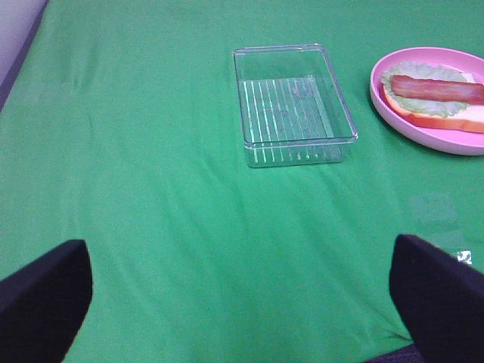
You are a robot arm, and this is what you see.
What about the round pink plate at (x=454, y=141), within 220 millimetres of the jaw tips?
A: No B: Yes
A
